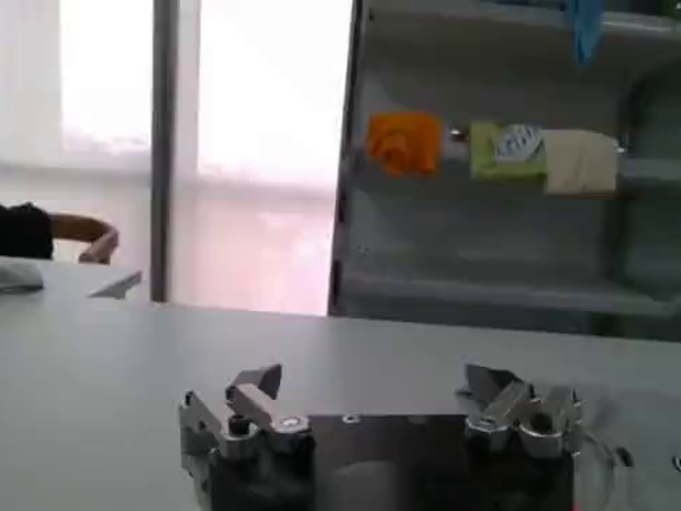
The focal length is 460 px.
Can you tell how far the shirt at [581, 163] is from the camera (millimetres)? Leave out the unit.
1145
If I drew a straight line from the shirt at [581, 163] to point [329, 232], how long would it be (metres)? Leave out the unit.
0.904
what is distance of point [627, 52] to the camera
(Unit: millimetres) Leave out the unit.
1253
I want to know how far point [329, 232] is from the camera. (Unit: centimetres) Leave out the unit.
175.3
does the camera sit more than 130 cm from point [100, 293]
No
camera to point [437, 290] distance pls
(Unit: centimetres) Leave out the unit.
118.9
